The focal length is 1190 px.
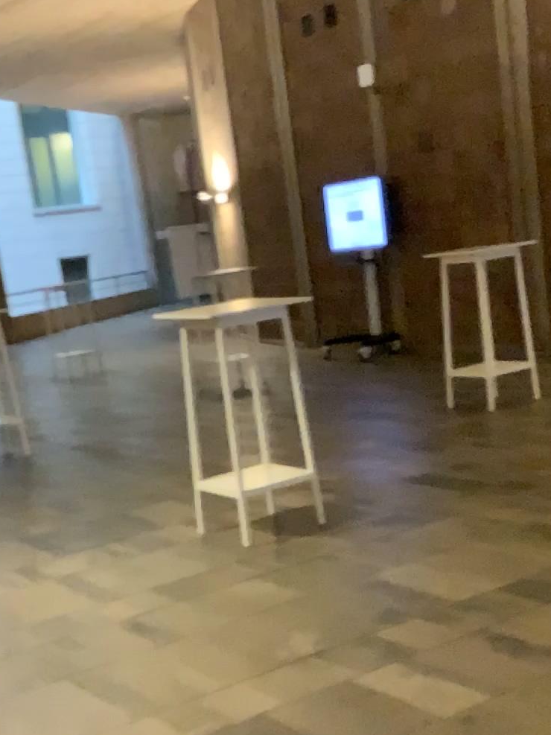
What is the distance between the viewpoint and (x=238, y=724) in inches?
147

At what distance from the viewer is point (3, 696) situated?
424 centimetres

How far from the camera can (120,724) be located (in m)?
3.86

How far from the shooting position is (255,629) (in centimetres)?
463

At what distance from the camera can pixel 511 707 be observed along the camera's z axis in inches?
139

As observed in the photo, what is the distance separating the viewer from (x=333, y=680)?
13.1ft
